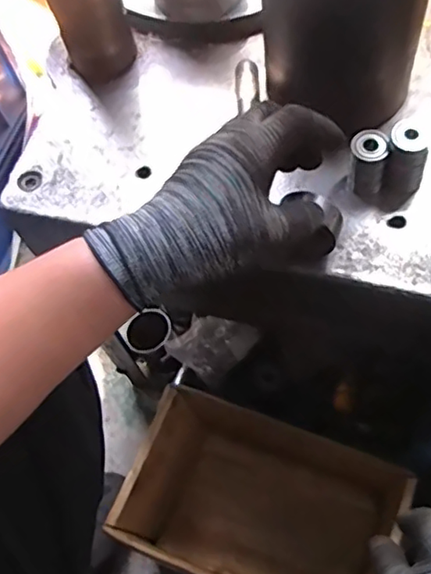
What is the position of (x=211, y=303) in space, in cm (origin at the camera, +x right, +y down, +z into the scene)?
(-0.2, 1.9, 55.5)

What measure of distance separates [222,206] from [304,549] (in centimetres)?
55.8

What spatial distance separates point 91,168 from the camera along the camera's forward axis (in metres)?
0.535

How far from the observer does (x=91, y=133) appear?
0.551 m

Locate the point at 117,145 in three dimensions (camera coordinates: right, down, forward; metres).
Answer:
(-0.084, -0.121, 0.543)

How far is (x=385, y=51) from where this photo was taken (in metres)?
0.446

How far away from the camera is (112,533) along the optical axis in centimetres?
60.1

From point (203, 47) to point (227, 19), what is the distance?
0.033 meters

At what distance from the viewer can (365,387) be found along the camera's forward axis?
2.309 ft

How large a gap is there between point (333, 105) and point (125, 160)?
18.6 cm

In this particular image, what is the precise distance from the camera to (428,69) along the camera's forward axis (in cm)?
54.3

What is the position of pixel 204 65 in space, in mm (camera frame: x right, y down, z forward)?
(-7, -205, 580)

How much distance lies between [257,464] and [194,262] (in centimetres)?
52.4

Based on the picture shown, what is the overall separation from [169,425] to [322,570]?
0.938ft

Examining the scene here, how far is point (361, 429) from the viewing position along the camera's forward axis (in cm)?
78.5

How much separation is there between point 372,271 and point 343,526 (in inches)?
17.11

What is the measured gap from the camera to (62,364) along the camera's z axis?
0.377 m

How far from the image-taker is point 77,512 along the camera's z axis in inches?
18.00
